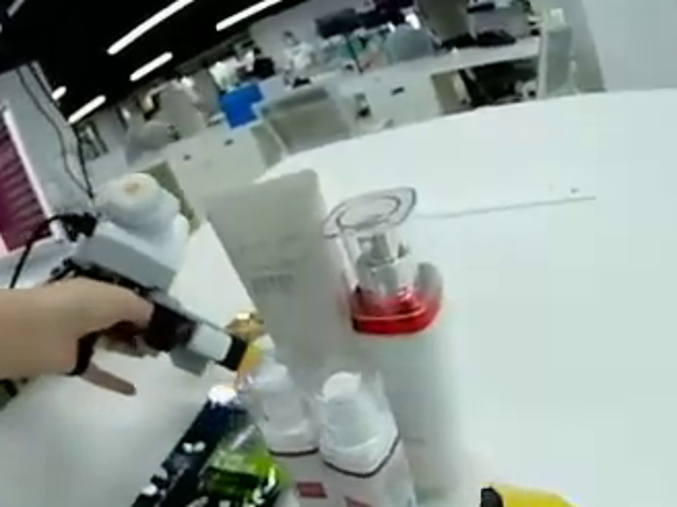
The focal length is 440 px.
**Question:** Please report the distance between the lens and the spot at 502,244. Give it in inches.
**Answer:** 17.7 in

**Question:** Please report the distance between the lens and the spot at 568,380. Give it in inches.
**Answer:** 10.5 in

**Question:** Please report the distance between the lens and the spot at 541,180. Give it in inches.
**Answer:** 22.1 in

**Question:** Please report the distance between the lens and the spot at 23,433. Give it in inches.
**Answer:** 15.4 in

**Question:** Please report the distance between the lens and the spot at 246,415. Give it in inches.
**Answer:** 12.9 in

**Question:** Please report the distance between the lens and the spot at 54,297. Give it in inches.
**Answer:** 9.1 in

